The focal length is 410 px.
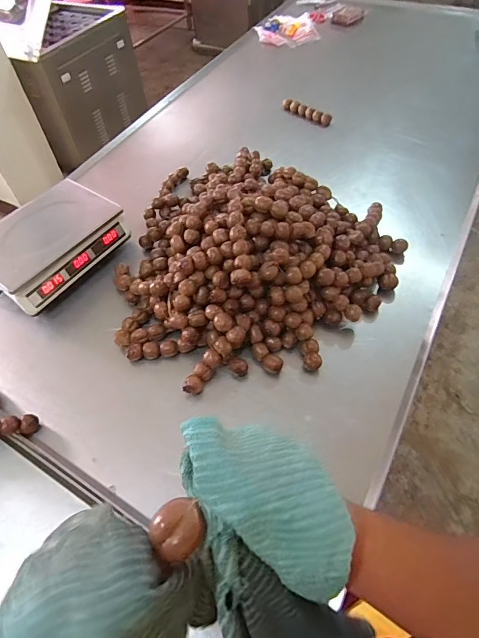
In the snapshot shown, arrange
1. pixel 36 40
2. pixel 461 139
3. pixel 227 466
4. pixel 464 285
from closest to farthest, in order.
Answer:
pixel 227 466, pixel 461 139, pixel 36 40, pixel 464 285

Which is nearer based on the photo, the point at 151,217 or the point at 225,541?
the point at 225,541

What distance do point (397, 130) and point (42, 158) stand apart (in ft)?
6.14

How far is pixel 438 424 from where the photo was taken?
166.6 cm

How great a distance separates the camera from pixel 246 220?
84.3 centimetres

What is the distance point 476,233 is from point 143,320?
6.975ft

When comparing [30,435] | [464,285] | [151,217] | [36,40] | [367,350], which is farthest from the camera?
[464,285]

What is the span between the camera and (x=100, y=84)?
222.8 cm

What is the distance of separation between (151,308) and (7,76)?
1.79 metres

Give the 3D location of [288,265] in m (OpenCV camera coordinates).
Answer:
(0.096, -0.107, 0.799)

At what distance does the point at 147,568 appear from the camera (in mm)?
267

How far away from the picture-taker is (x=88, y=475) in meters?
0.72

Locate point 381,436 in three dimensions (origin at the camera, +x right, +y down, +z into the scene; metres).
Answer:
(0.250, 0.207, 0.749)

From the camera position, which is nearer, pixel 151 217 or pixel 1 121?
pixel 151 217

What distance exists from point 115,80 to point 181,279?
2.09 meters

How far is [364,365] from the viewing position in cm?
82.7

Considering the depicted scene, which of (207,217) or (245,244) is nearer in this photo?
(245,244)

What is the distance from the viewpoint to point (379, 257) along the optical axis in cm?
93.9

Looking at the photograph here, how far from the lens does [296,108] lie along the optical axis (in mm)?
1369

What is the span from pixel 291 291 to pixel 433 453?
115.6 centimetres

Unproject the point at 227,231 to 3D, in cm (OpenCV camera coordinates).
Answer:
(-2.5, -18.4, 83.5)

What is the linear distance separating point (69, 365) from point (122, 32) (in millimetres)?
2193

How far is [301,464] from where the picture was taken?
31.7 centimetres
